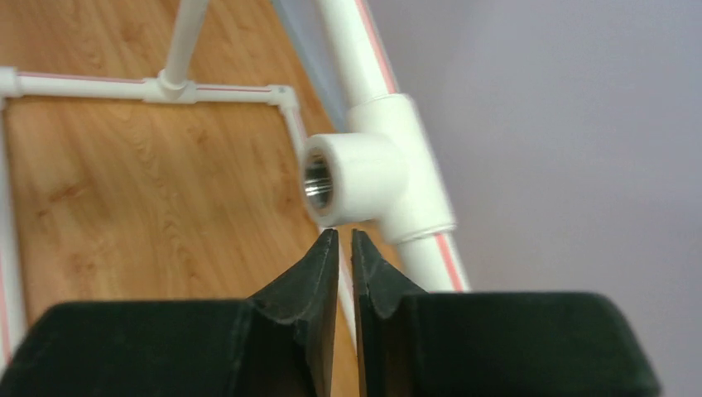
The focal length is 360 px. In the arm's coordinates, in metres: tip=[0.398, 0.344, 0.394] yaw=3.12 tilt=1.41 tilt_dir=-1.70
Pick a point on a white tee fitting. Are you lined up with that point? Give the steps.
White tee fitting: at (372, 177)
Going straight down, the gripper lands at: (333, 239)
Offset right in the image ≈ 0.000 m
Offset up in the image ≈ 0.015 m
Image right, in the arm's axes = (cos(yaw), sin(yaw)) = (cos(3.12), sin(3.12)) = (-1.000, 0.022)
Image up, in the arm's axes = (-sin(yaw), cos(yaw)) = (-0.022, -1.000)
Move = offset right × image right + offset up × image up = 0.000 × (-1.000, 0.022) + 0.015 × (-0.022, -1.000) = (0.000, -0.015) m
New position = tip + move = (0.398, 0.344) + (0.000, -0.015) = (0.398, 0.329) m
Distance to move = √(0.000² + (-0.015)²) = 0.015 m
Lined up (within 0.02 m)? 0.015 < 0.02, so yes
